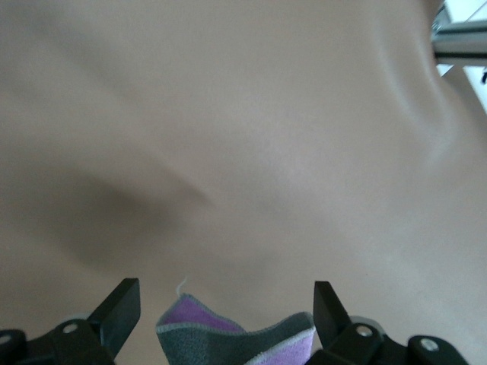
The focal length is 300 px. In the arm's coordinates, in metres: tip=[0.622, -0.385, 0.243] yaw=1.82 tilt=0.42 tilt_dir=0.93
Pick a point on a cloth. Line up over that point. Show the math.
Cloth: at (196, 336)
Where the gripper would land: (185, 162)
Error right in the picture ~ -0.018 m (as if seen from straight overhead; perspective puts the point's pixel right of the landing spot)
Error up in the picture ~ -0.067 m
Picture right, in the arm's axes = (cos(yaw), sin(yaw)) = (cos(1.82), sin(1.82)) = (-0.247, 0.969)
Picture up, in the arm's axes = (-sin(yaw), cos(yaw)) = (-0.969, -0.247)
Move = error right * picture right + error up * picture up = -0.018 * (-0.247, 0.969) + (-0.067) * (-0.969, -0.247) = (0.069, -0.001) m
New position = tip + move = (0.622, -0.385) + (0.069, -0.001) = (0.691, -0.386) m
Distance to move = sqrt(0.069**2 + (-0.001)**2) = 0.069 m
Already lined up (within 0.02 m)? 0.069 >= 0.02, so no
